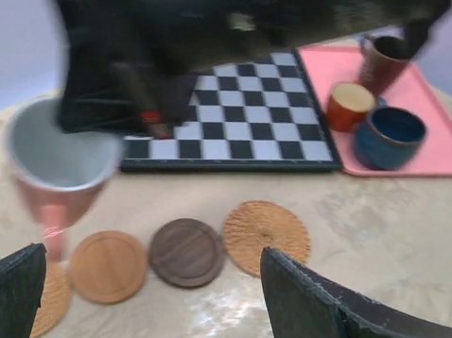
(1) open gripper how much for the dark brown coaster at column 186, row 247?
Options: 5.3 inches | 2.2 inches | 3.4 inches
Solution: 3.4 inches
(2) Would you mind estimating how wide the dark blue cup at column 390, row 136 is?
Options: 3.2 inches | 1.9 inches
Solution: 3.2 inches
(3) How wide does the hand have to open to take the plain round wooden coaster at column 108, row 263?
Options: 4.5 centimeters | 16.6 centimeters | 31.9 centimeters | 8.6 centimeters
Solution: 8.6 centimeters
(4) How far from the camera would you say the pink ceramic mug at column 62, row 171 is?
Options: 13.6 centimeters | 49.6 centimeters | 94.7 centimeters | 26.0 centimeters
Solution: 26.0 centimeters
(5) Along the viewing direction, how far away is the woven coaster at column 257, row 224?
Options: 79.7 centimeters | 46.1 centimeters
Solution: 46.1 centimeters
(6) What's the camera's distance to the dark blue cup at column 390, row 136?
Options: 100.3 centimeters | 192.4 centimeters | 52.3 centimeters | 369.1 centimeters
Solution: 52.3 centimeters
